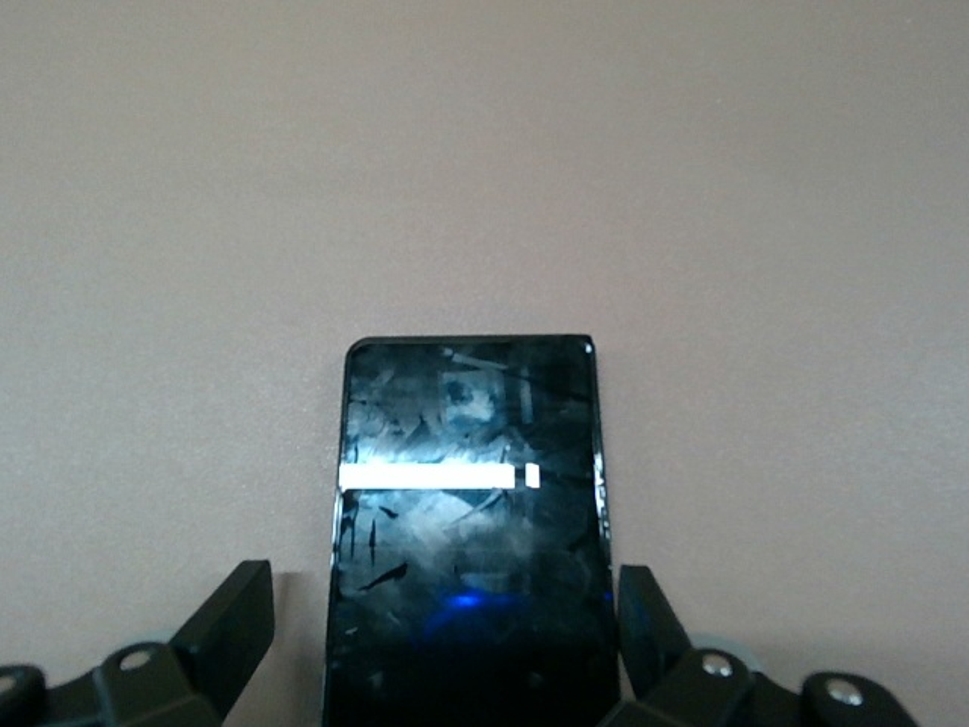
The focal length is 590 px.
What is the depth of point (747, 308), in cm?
18.8
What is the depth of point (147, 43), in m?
0.22
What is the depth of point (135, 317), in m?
0.18
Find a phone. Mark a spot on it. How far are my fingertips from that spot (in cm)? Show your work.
Where the fingertips would meet: pixel (449, 579), depth ≈ 16.4 cm
Phone: pixel (473, 617), depth ≈ 14.8 cm
Ahead = object depth - fingertip depth = 14.8 - 16.4 = -1.6 cm
Right of the fingertips ≈ 0.7 cm
Down from the fingertips ≈ 0.4 cm
Straight-line distance = √(ahead² + right² + down²) = √((-1.6)² + 0.7² + 0.4²) = 1.8 cm
